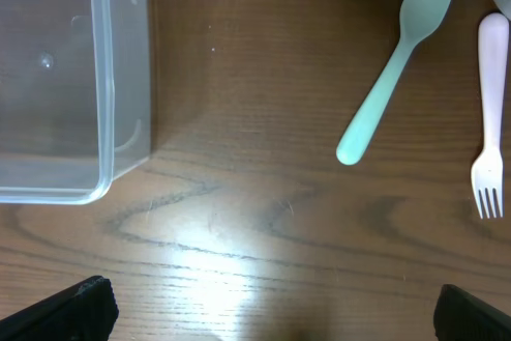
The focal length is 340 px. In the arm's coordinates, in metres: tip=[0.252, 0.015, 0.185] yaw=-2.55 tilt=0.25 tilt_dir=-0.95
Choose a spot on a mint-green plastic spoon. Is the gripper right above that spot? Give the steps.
Mint-green plastic spoon: pixel (357, 136)
Going straight down, the gripper lands at: (273, 185)
Error right in the image ≈ 0.068 m
Error up in the image ≈ 0.042 m
Image right, in the arm's axes = (cos(yaw), sin(yaw)) = (cos(-2.55), sin(-2.55)) = (-0.830, -0.558)
Image up, in the arm's axes = (-sin(yaw), cos(yaw)) = (0.558, -0.830)
Move = error right × image right + error up × image up = 0.068 × (-0.830, -0.558) + 0.042 × (0.558, -0.830) = (-0.033, -0.073) m
Goal = tip + move = (0.252, 0.015) + (-0.033, -0.073) = (0.219, -0.058) m
Length of the move = √((-0.033)² + (-0.073)²) = 0.080 m
Lined up (within 0.02 m)? 0.080 ≥ 0.02, so no
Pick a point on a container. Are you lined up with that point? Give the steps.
Container: pixel (47, 91)
Going straight down, the gripper lands at: (273, 185)
Error right in the image ≈ -0.190 m
Error up in the image ≈ 0.078 m
Image right, in the arm's axes = (cos(yaw), sin(yaw)) = (cos(-2.55), sin(-2.55)) = (-0.830, -0.558)
Image up, in the arm's axes = (-sin(yaw), cos(yaw)) = (0.558, -0.830)
Move = error right × image right + error up × image up = -0.190 × (-0.830, -0.558) + 0.078 × (0.558, -0.830) = (0.201, 0.041) m
Goal = tip + move = (0.252, 0.015) + (0.201, 0.041) = (0.453, 0.056) m
Length of the move = √(0.201² + 0.041²) = 0.205 m
Lined up (within 0.02 m)? 0.205 ≥ 0.02, so no
